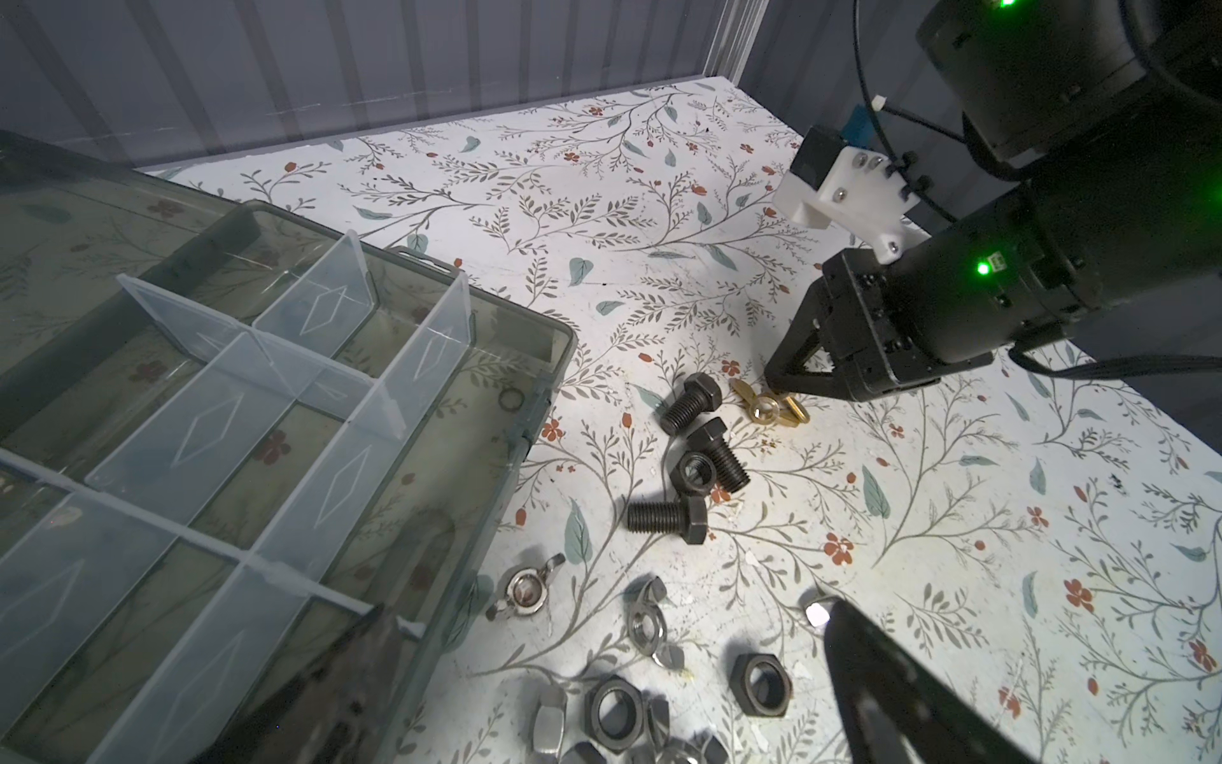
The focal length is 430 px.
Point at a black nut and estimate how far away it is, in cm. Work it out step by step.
Position in the image: (765, 696)
Endpoints: (730, 685), (791, 685)
Apparent size = 791 - 730 = 61 px
True size ~ 2.7 cm
Distance = focal length * true size / apparent size = 430 * 2.7 / 61 = 19.0 cm
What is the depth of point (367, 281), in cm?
24.8
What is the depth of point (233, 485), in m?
0.203
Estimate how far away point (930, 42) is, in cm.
14.9
